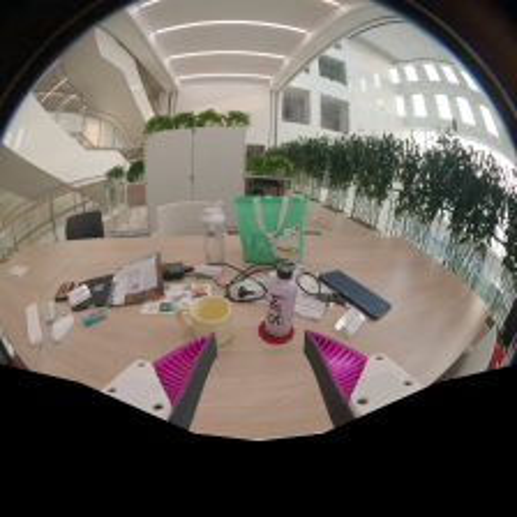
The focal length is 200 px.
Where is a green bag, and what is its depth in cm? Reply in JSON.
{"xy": [271, 229], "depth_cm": 73.5}
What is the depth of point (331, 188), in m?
3.605
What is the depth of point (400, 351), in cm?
38.2
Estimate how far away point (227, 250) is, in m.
0.915
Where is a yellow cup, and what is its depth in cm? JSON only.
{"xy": [206, 315], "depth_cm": 46.0}
